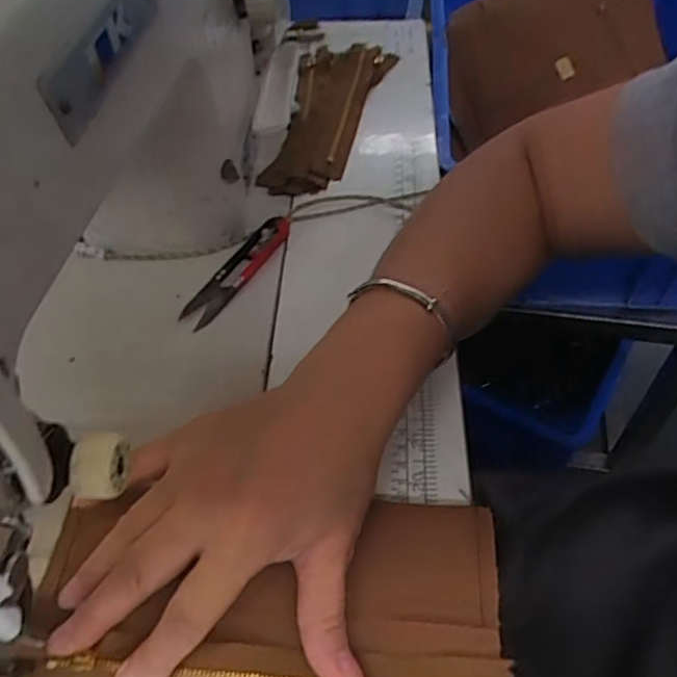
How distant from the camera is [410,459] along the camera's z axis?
330mm

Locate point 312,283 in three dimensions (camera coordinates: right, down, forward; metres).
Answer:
(-0.018, -0.038, 0.436)

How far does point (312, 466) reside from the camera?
0.26 meters

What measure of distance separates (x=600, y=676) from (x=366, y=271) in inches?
12.03

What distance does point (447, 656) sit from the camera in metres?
0.27

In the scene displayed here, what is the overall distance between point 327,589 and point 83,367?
0.20m

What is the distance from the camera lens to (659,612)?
41.6cm

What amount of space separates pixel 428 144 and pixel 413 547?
335mm

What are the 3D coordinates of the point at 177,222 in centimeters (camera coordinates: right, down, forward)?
(-10.6, -7.7, 41.4)

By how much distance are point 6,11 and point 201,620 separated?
22.3 cm

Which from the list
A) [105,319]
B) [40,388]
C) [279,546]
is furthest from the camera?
[105,319]

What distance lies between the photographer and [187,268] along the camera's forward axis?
1.405 feet

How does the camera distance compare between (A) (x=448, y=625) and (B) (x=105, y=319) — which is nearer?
(A) (x=448, y=625)

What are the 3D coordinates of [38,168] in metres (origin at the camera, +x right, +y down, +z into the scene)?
(-0.093, -0.053, 0.195)

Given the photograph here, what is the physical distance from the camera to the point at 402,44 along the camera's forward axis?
2.008 ft

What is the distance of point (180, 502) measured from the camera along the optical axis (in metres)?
0.26

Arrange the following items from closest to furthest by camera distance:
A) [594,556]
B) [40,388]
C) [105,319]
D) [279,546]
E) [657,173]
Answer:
[279,546], [657,173], [40,388], [105,319], [594,556]

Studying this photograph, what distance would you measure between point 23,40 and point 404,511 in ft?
0.82

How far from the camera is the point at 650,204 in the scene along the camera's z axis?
315 mm

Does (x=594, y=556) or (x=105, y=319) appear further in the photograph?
(x=594, y=556)

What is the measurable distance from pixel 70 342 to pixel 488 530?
0.873 ft

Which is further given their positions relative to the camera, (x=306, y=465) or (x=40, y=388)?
(x=40, y=388)

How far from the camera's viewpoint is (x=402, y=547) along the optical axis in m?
0.30
